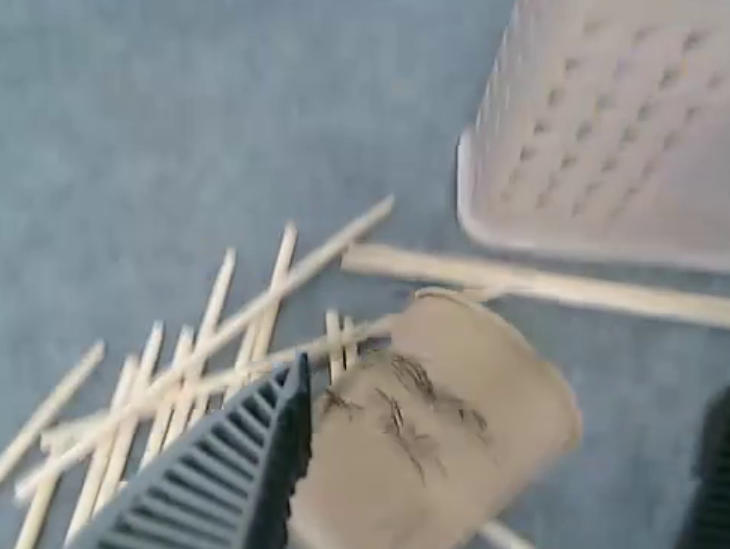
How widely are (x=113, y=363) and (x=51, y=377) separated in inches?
0.75

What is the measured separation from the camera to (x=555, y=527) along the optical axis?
24.2 cm

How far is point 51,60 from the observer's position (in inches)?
9.87

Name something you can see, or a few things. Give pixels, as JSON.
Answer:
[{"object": "brown paper cup", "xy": [435, 453]}]

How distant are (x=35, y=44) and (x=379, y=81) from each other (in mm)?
131

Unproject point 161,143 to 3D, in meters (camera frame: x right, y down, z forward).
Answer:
(-0.075, -0.049, 0.250)

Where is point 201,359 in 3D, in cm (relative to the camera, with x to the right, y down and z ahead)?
(-5.6, 2.9, 23.2)

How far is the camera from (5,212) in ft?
0.766

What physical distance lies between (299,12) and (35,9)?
10.0 cm

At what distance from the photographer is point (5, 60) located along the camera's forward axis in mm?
247

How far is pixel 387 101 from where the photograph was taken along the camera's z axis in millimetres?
273

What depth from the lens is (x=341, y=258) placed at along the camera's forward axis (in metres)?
0.252

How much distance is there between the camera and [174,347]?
0.232 m

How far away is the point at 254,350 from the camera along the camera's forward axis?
9.33 inches

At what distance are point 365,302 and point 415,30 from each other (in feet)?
0.393
